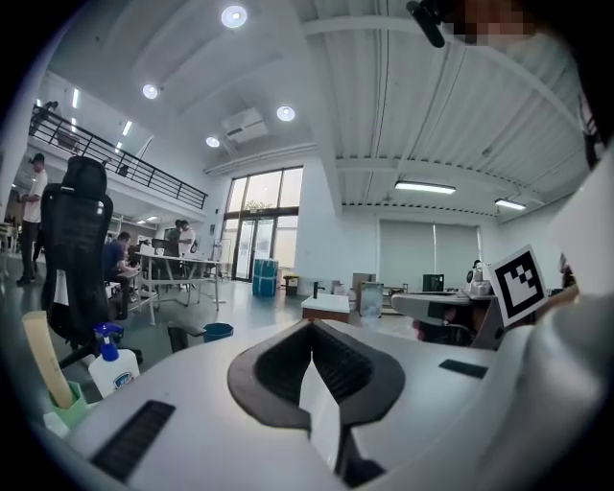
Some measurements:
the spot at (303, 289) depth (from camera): 3.98 m.
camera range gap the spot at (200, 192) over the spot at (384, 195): 2.29 m.
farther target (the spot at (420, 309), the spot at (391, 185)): The spot at (391, 185).
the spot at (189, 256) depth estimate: 1.71 m.
